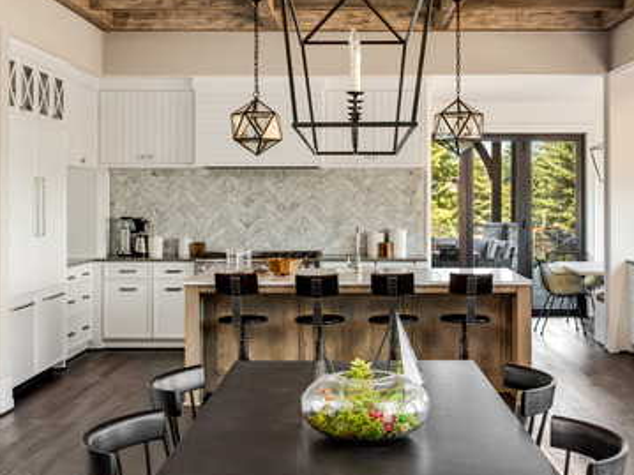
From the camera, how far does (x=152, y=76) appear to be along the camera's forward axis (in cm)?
800

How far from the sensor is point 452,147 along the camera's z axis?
19.9 ft

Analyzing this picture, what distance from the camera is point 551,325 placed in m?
9.57

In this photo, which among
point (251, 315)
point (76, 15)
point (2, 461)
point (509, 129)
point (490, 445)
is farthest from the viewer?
point (509, 129)

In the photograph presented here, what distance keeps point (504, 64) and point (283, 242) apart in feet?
9.38

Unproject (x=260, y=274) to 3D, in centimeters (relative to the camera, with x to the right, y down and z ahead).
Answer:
(-43, 29, 627)

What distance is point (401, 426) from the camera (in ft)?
6.89

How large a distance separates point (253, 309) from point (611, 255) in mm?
3659

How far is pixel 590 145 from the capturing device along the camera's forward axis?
398 inches

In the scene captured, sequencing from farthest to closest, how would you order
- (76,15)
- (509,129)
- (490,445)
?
(509,129) → (76,15) → (490,445)

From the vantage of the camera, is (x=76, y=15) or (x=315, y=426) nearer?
(x=315, y=426)

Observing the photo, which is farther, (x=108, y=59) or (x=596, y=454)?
(x=108, y=59)

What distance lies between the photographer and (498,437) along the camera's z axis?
7.23 ft

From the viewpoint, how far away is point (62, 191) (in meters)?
7.17

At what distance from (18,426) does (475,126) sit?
3.76 m

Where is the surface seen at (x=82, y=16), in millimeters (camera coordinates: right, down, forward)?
(-2068, -1941, 7407)

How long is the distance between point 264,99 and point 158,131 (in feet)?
3.76

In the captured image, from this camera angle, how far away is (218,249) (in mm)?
8604

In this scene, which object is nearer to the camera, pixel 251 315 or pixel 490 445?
pixel 490 445

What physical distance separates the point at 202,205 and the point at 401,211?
211cm

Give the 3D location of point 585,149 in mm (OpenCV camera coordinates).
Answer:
(3437, -1124, 10180)

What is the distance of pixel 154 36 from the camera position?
26.1 ft

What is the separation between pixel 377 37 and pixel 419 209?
186cm
